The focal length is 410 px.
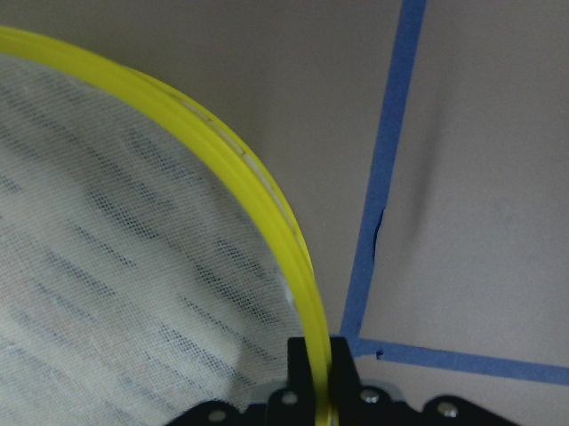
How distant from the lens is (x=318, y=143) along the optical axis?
0.585 ft

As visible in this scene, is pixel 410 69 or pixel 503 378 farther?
pixel 503 378

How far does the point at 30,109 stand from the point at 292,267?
105 millimetres

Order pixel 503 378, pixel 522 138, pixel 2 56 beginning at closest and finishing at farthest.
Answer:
pixel 2 56 < pixel 522 138 < pixel 503 378

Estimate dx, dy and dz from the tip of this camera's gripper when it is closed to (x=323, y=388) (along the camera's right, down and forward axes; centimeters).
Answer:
(0.0, -0.2, -2.6)

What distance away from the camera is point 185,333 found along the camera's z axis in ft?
0.543

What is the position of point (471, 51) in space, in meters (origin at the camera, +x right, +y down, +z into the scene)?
(0.077, -0.068, 0.173)

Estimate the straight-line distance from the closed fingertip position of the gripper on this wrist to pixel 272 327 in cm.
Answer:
2.2

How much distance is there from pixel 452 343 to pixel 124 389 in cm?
15.2

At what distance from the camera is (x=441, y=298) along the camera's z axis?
19.6cm

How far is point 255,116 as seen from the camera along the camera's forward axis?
0.575 feet

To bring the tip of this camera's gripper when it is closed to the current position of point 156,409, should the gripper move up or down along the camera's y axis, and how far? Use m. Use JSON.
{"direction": "down", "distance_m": 0.023}

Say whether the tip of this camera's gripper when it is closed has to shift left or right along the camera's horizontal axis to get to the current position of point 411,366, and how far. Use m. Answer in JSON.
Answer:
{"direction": "right", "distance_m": 0.049}

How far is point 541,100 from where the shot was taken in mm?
179

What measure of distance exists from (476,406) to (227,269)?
9.4 centimetres

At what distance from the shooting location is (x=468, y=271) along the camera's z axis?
7.63 inches

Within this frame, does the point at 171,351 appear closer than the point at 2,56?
No

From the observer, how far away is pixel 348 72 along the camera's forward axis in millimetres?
173

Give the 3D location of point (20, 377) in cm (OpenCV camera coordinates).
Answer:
(-11.3, 7.0, 17.0)

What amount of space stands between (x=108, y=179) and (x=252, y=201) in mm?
64

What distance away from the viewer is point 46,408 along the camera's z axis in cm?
17.3

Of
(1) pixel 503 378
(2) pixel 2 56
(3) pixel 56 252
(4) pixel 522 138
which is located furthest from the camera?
(1) pixel 503 378

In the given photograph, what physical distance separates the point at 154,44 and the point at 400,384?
194 millimetres

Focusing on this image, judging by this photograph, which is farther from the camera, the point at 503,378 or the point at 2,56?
the point at 503,378

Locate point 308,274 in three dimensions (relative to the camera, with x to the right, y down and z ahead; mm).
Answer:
(6, 21, 131)

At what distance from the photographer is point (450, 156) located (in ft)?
0.598
